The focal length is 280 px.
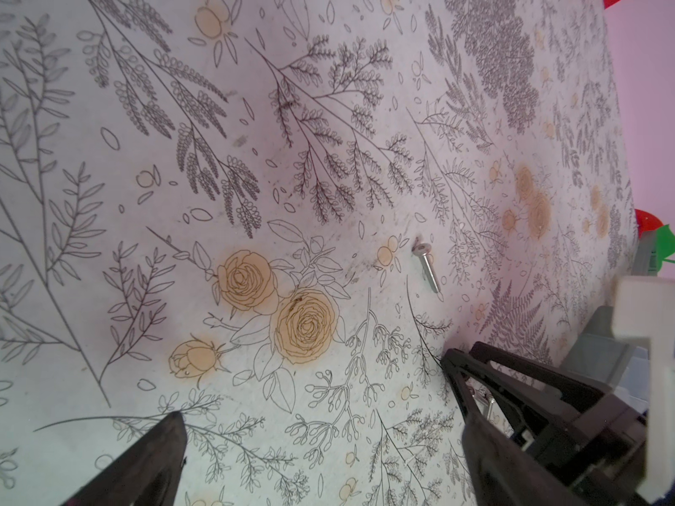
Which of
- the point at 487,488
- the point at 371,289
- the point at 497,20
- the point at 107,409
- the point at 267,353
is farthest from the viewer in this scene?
the point at 497,20

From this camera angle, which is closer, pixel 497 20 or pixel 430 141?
pixel 430 141

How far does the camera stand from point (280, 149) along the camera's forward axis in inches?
5.56

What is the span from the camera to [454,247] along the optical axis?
0.717 feet

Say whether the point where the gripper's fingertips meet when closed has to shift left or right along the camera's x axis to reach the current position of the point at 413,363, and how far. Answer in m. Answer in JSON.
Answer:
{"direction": "right", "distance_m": 0.057}

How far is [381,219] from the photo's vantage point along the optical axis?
0.178 m

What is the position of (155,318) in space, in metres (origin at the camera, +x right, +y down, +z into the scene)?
(-0.076, 0.026, 0.116)

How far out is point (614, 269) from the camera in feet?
1.344

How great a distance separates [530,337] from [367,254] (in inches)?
8.88

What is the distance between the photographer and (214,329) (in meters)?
0.129

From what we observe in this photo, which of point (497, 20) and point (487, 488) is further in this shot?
point (497, 20)

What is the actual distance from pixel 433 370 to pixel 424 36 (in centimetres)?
21.6

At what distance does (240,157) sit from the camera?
13.1cm

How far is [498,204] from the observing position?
24.7 cm

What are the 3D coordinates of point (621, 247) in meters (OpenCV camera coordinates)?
(0.405, -0.007, 0.419)

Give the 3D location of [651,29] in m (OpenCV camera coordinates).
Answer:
(0.348, -0.232, 0.336)

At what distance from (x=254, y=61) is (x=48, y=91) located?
0.077m

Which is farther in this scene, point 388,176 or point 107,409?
point 388,176

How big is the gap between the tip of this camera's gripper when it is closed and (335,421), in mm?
84

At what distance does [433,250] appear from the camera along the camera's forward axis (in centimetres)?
20.6

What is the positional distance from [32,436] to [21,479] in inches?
0.58

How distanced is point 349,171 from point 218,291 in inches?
3.66

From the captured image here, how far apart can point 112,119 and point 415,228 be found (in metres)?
0.167

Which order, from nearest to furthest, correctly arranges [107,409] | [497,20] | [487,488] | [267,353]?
[487,488]
[107,409]
[267,353]
[497,20]

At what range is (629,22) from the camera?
34.1 cm

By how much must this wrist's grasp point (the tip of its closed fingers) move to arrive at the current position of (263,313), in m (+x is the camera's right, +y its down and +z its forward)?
(-0.034, -0.024, 0.047)

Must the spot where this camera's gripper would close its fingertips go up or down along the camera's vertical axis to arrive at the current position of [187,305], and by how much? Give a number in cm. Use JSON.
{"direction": "up", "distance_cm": 3.2}
